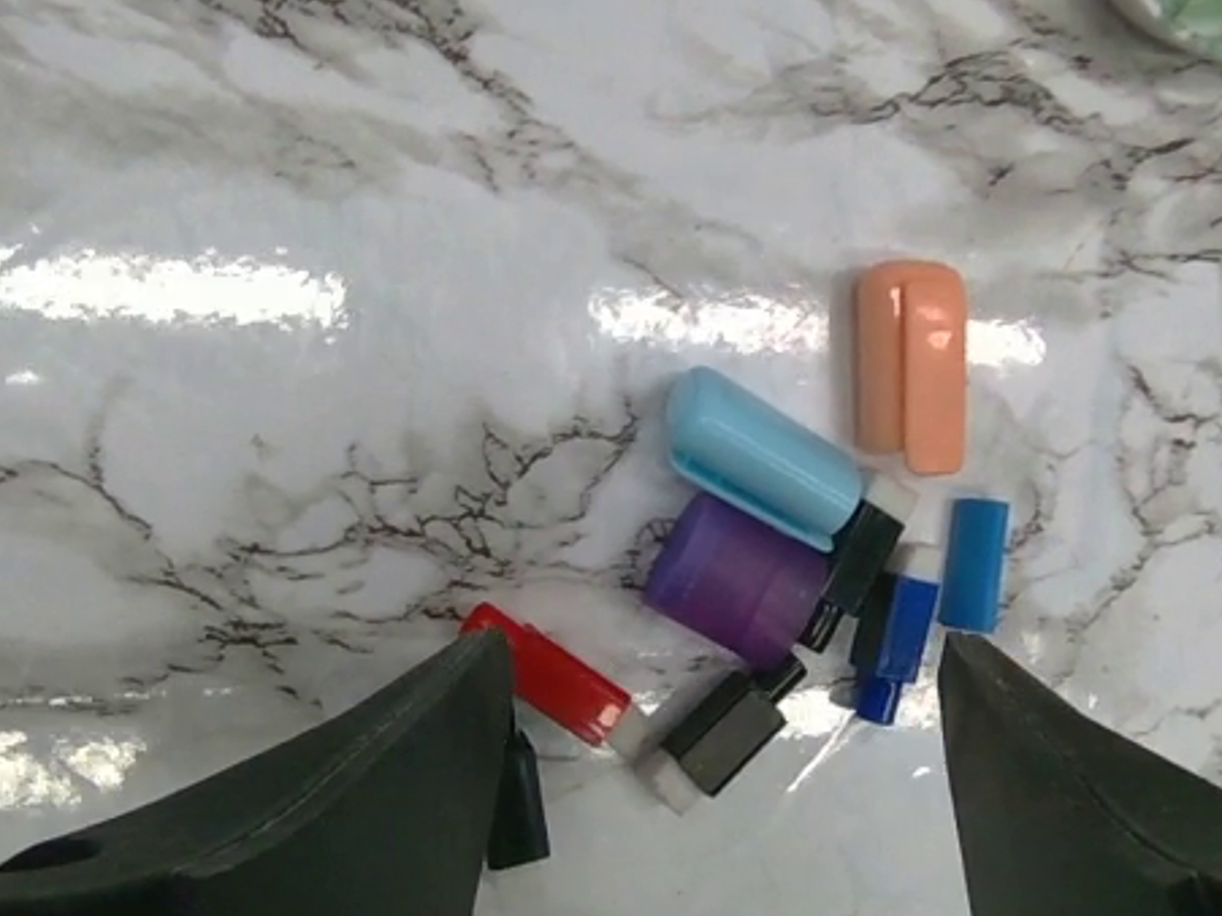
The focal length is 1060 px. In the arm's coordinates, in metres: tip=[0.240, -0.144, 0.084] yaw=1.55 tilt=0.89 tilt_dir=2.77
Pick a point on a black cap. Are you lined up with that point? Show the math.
Black cap: at (521, 814)
Going straight down, the gripper lands at: (599, 600)
Error right in the image ≈ -0.018 m
Error up in the image ≈ -0.037 m
Image right, in the arm's axes = (cos(yaw), sin(yaw)) = (cos(1.55), sin(1.55)) = (0.021, 1.000)
Image up, in the arm's axes = (-sin(yaw), cos(yaw)) = (-1.000, 0.021)
Move = error right * image right + error up * image up = -0.018 * (0.021, 1.000) + (-0.037) * (-1.000, 0.021) = (0.037, -0.019) m
Goal = tip + move = (0.240, -0.144) + (0.037, -0.019) = (0.277, -0.163) m
Distance to move = sqrt(0.037^2 + (-0.019)^2) = 0.042 m
Lined up (within 0.02 m)? 0.042 >= 0.02, so no
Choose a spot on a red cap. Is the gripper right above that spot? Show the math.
Red cap: at (562, 689)
Going straight down, the gripper lands at: (599, 600)
Error right in the image ≈ -0.010 m
Error up in the image ≈ -0.014 m
Image right, in the arm's axes = (cos(yaw), sin(yaw)) = (cos(1.55), sin(1.55)) = (0.021, 1.000)
Image up, in the arm's axes = (-sin(yaw), cos(yaw)) = (-1.000, 0.021)
Move = error right * image right + error up * image up = -0.010 * (0.021, 1.000) + (-0.014) * (-1.000, 0.021) = (0.014, -0.010) m
Goal = tip + move = (0.240, -0.144) + (0.014, -0.010) = (0.254, -0.154) m
Distance to move = sqrt(0.014^2 + (-0.010)^2) = 0.017 m
Lined up (within 0.02 m)? 0.017 < 0.02, so yes
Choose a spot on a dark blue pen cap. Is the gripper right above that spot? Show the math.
Dark blue pen cap: at (971, 594)
Going straight down, the gripper lands at: (599, 600)
Error right in the image ≈ 0.083 m
Error up in the image ≈ -0.001 m
Image right, in the arm's axes = (cos(yaw), sin(yaw)) = (cos(1.55), sin(1.55)) = (0.021, 1.000)
Image up, in the arm's axes = (-sin(yaw), cos(yaw)) = (-1.000, 0.021)
Move = error right * image right + error up * image up = 0.083 * (0.021, 1.000) + (-0.001) * (-1.000, 0.021) = (0.003, 0.083) m
Goal = tip + move = (0.240, -0.144) + (0.003, 0.083) = (0.243, -0.061) m
Distance to move = sqrt(0.003^2 + 0.083^2) = 0.083 m
Lined up (within 0.02 m)? 0.083 >= 0.02, so no
